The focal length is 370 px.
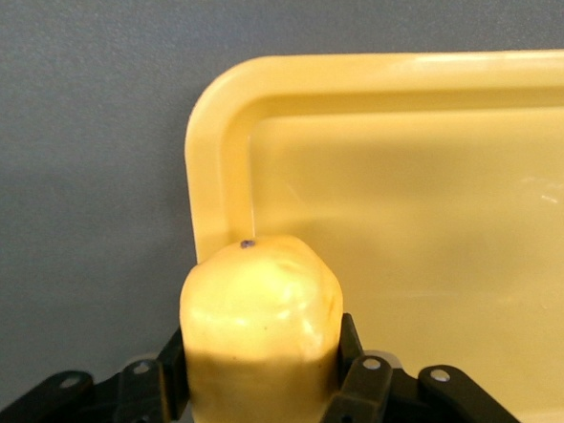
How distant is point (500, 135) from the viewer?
0.586 feet

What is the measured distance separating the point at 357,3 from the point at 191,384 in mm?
170

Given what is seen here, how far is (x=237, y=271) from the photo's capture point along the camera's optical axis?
0.383 ft

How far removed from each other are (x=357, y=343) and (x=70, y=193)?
5.82 inches

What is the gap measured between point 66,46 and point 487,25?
0.191 metres

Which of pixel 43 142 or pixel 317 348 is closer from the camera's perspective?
pixel 317 348

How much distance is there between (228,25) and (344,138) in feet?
0.238

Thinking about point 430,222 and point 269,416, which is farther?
point 430,222

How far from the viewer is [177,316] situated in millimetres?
201

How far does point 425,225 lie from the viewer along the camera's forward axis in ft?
0.618

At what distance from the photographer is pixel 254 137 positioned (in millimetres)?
168

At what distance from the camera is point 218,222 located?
15.8cm

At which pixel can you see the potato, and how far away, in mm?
(261, 328), 111 mm

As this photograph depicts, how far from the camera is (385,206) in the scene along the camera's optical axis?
18.3 centimetres

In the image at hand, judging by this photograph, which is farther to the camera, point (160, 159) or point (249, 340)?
point (160, 159)

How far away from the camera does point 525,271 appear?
20.0 centimetres

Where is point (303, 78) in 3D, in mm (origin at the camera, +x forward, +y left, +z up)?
(147, -9, 53)

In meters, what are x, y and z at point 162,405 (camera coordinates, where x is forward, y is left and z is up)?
(0.092, 0.029, -0.048)
